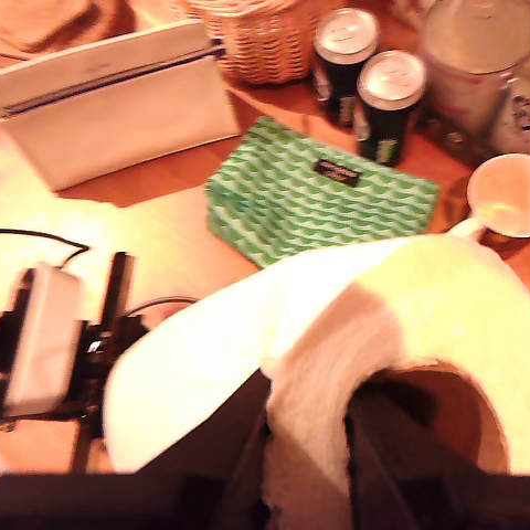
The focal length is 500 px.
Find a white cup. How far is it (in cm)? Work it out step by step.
Position in the image: (517, 190)
Endpoints: (507, 155), (510, 235)
Size in the image = √((510 - 507)² + (235 - 155)²) = 80 px
Actual size ≈ 7.6 cm
Distance from the camera = focal length × actual size / size in the image = 500 × 7.6 / 80 = 47.5 cm
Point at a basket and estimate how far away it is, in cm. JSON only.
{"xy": [266, 35], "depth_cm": 51.9}
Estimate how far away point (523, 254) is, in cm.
51.9
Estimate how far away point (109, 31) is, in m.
0.604
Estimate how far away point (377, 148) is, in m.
0.525
